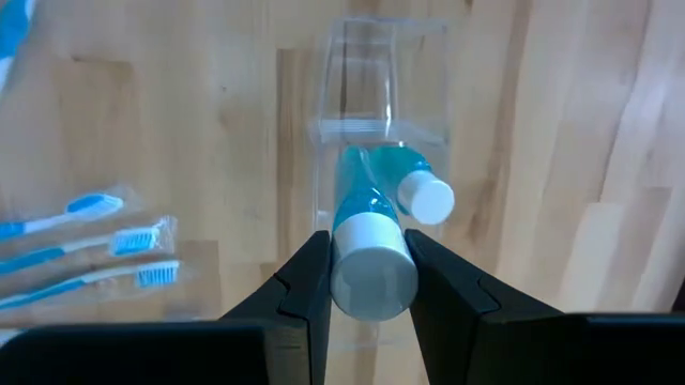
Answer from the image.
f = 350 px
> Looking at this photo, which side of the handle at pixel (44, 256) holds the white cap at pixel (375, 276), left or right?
Right
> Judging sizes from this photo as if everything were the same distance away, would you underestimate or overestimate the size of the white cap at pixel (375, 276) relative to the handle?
Overestimate
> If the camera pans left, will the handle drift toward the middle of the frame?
Yes
